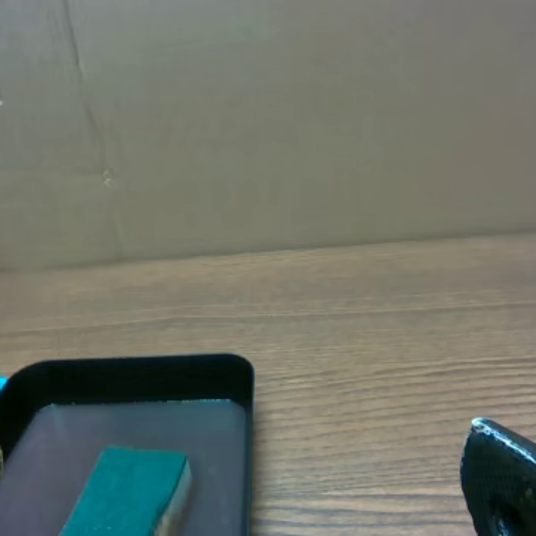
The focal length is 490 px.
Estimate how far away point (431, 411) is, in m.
0.34
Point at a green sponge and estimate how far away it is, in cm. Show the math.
Location: (131, 501)
Opposite edges: (82, 491), (188, 491)
Apparent span = 188 - 82 = 106 px
True span ~ 6.1 cm
Distance from the camera = focal length * true span / apparent span = 490 * 6.1 / 106 = 28.2 cm
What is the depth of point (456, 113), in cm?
55.2
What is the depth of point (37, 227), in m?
0.64
